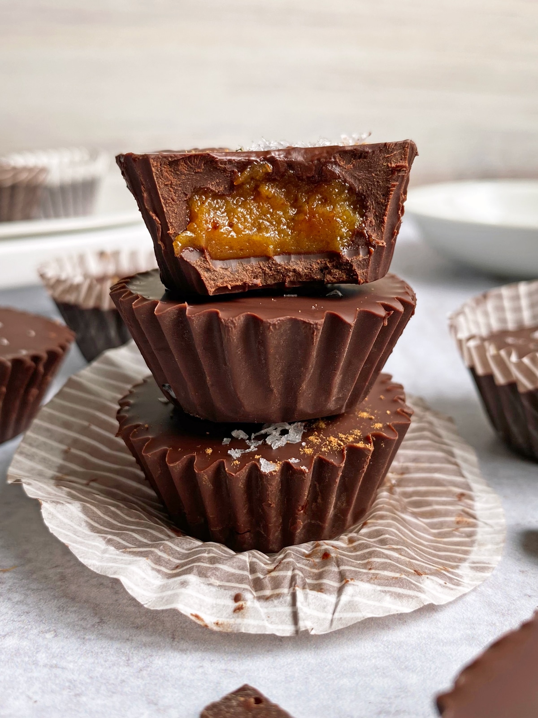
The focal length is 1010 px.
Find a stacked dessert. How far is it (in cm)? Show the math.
Location: (268, 336)
Edges: (257, 549), (277, 149)
Size in the image = sqrt((277 - 257)^2 + (549 - 149)^2) = 400 px
True size: about 8.4 cm
Depth = focal length * true size / size in the image = 1010 * 8.4 / 400 = 21.2 cm
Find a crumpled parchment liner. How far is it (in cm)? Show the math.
Location: (259, 587)
Edges: (8, 479), (496, 562)
Size in the image = sqrt((496 - 8)^2 + (562 - 479)^2) = 495 px
True size: about 10.9 cm
Depth = focal length * true size / size in the image = 1010 * 10.9 / 495 = 22.2 cm
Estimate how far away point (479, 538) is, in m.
0.227
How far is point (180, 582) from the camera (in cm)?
20.4
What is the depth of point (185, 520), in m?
0.231
